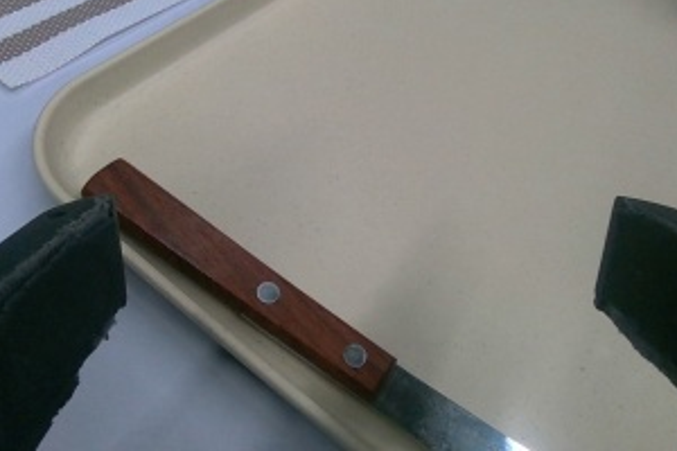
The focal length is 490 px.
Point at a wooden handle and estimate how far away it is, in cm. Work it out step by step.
Pixel: (161, 222)
Edges: (96, 175), (379, 383)
Size in the image = √((379 - 96)² + (383 - 175)²) = 351 px
Actual size ≈ 9.7 cm
Distance from the camera = focal length × actual size / size in the image = 490 × 9.7 / 351 = 13.5 cm
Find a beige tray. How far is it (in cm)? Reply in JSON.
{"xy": [497, 66], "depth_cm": 22.3}
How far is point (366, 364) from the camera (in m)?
0.12
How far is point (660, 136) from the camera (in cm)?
21.6
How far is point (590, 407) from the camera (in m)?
0.14
